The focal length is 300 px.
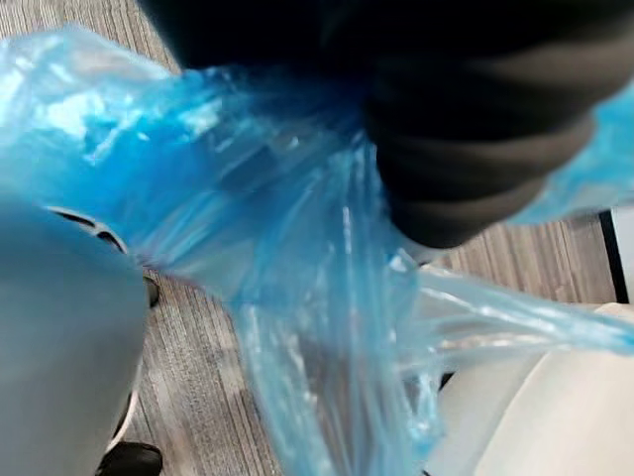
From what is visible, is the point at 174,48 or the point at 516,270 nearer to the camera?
the point at 174,48

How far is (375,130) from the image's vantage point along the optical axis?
63 millimetres

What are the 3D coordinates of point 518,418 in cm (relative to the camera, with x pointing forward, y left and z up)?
(46.9, -30.0, -26.9)

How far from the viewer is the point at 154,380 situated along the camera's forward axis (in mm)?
524

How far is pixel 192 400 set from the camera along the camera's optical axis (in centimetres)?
55.2

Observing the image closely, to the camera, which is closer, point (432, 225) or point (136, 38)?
point (432, 225)

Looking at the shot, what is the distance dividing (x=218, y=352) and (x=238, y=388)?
0.277 feet

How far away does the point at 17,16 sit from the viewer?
1.564ft

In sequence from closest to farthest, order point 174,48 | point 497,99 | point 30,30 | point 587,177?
point 497,99 < point 174,48 < point 587,177 < point 30,30

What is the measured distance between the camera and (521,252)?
1067 mm

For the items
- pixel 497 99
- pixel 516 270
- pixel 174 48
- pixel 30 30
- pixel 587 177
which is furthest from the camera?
pixel 516 270

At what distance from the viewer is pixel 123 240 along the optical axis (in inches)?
5.62

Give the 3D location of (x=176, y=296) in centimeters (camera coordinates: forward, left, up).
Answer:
(55.0, 27.6, -9.0)

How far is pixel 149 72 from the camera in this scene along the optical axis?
0.414ft

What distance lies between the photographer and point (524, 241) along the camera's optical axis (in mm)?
1083

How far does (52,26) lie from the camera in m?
0.500

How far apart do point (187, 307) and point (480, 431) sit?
53.8cm

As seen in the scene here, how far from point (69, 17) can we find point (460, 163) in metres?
0.762

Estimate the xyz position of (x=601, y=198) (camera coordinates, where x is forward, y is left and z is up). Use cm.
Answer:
(12.4, -11.4, 2.0)

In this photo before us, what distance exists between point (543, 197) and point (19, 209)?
8.74 inches

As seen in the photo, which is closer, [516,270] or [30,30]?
[30,30]

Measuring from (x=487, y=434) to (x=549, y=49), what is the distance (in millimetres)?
574

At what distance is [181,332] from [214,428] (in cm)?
19.5
